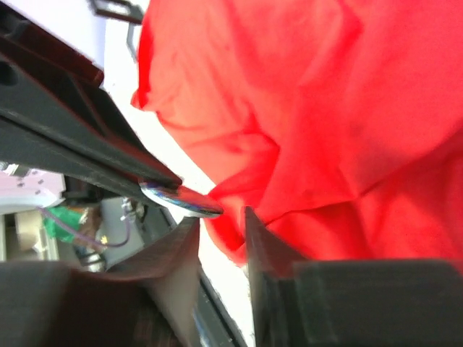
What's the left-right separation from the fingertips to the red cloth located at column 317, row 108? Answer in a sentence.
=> With respect to the gripper tips, the lateral displacement of the red cloth is 2.4 in right.
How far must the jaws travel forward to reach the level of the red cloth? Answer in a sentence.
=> Along the tool axis, the red cloth sits beyond the tool tip by 2.8 in.
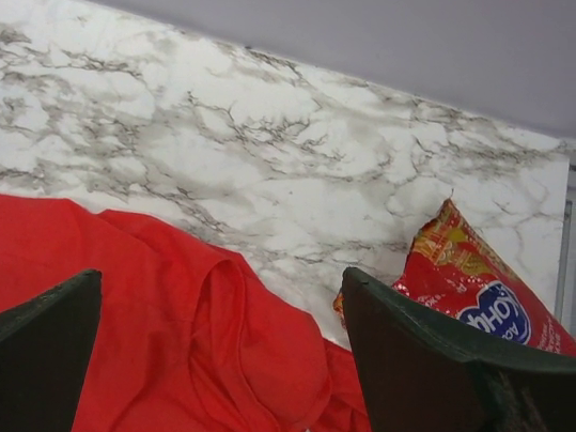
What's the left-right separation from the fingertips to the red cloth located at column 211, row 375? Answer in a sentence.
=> With respect to the gripper tips, the lateral displacement of the red cloth is 0.7 in left.
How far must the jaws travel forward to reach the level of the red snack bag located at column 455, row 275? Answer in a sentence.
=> Along the tool axis, the red snack bag sits beyond the tool tip by 5.1 in.
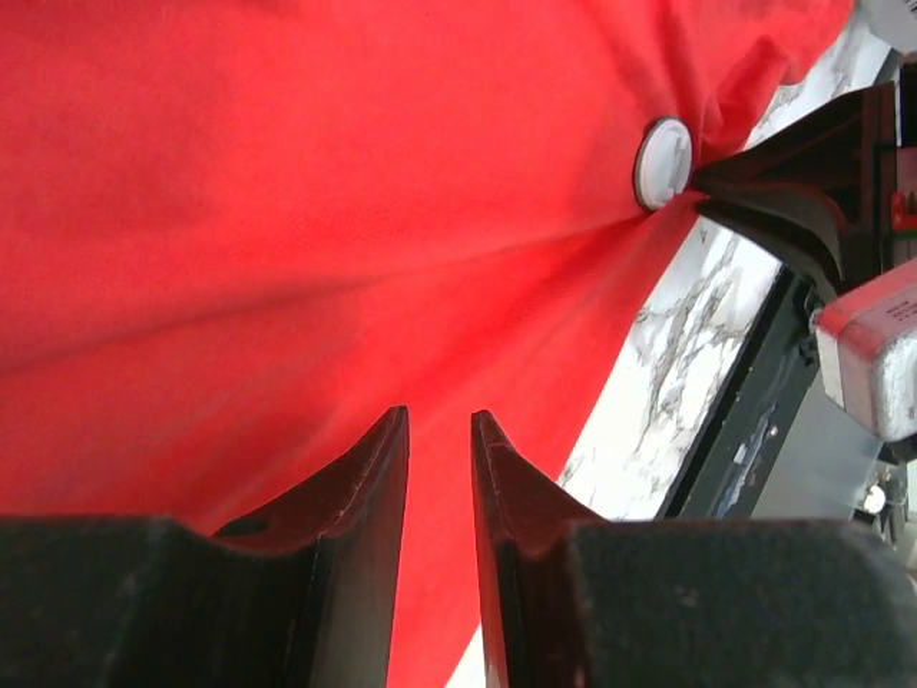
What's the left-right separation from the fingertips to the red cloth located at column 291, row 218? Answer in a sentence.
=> With respect to the gripper tips, the lateral displacement of the red cloth is 1.4 in left.
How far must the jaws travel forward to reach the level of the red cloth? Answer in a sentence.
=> Along the tool axis, the red cloth sits beyond the tool tip by 1.2 in.
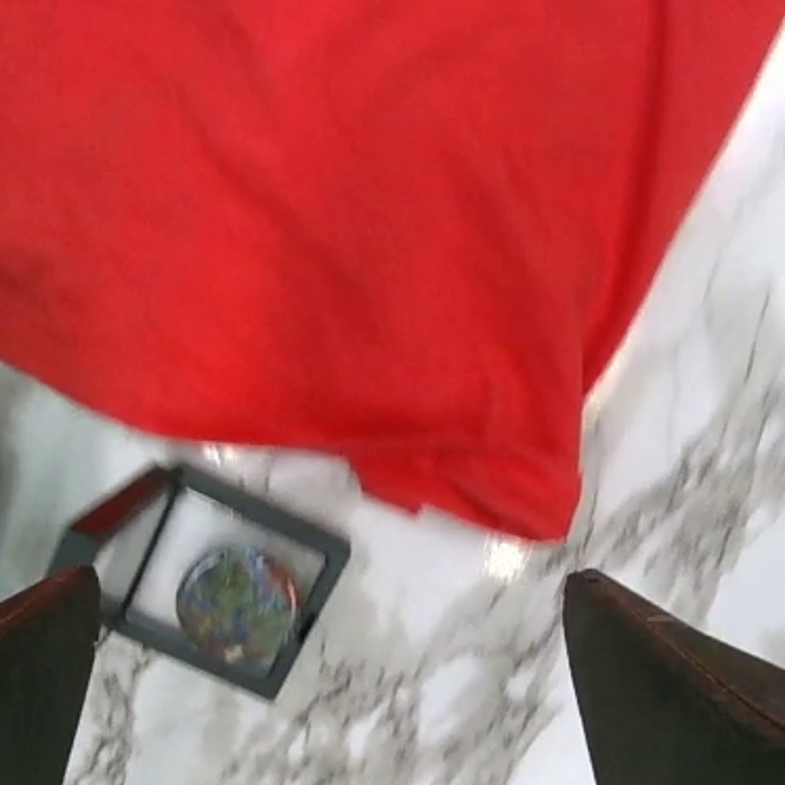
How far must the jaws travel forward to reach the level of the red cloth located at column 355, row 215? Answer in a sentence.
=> Along the tool axis, the red cloth sits beyond the tool tip by 5.7 in.
